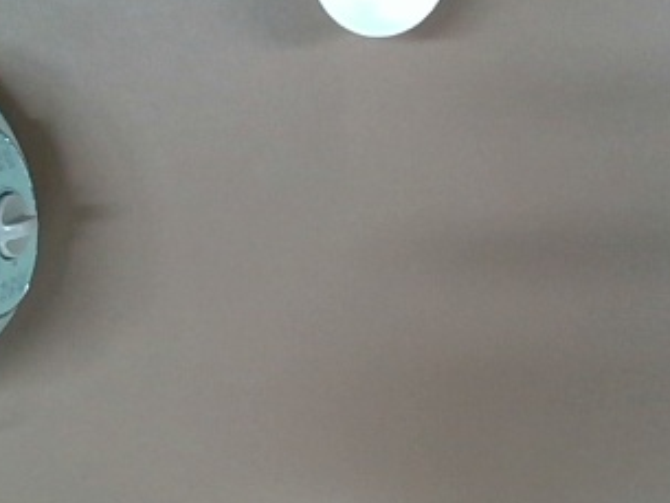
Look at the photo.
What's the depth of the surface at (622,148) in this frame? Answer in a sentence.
I'd say 57.9 cm.
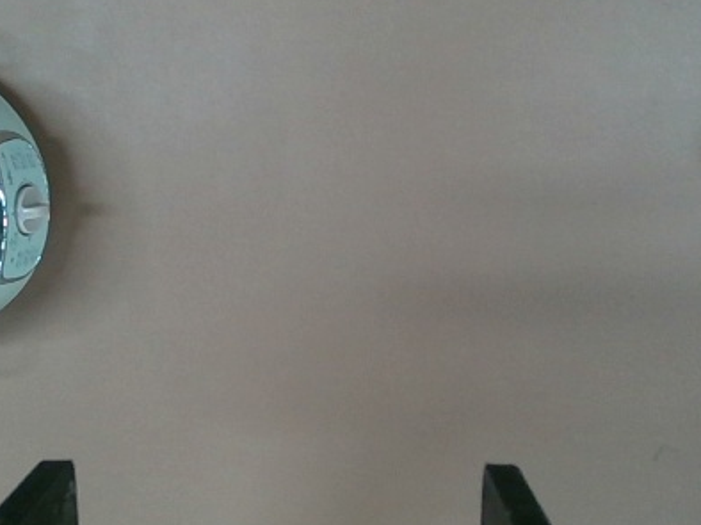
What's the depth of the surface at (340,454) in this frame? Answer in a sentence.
I'd say 68.2 cm.
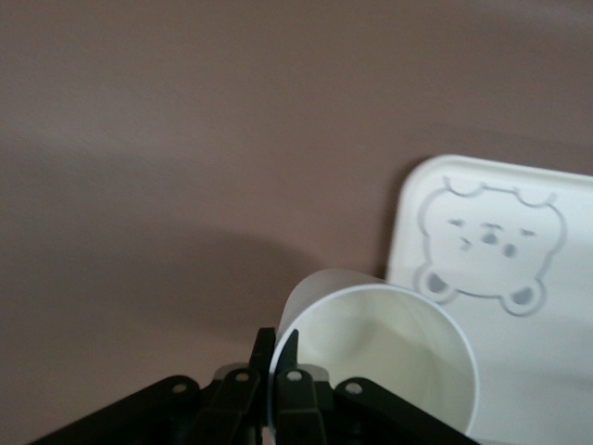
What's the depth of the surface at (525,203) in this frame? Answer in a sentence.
I'd say 24.8 cm.
